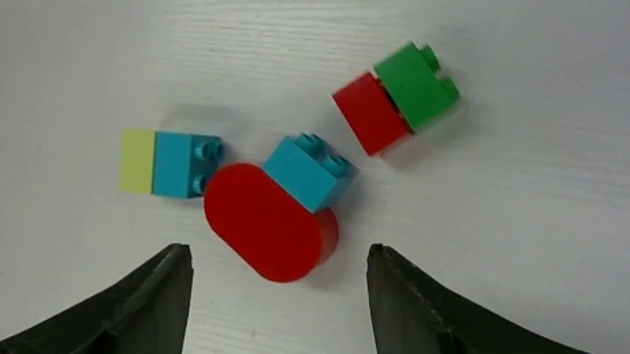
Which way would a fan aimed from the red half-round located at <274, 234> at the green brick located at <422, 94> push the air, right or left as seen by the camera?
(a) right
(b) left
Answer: a
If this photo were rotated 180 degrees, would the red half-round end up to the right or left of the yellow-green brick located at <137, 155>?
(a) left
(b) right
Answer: a
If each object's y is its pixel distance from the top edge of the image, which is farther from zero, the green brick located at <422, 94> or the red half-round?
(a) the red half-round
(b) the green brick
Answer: a
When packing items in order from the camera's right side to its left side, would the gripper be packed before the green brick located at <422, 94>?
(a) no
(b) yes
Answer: a
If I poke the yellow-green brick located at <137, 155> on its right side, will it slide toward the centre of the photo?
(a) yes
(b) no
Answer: b
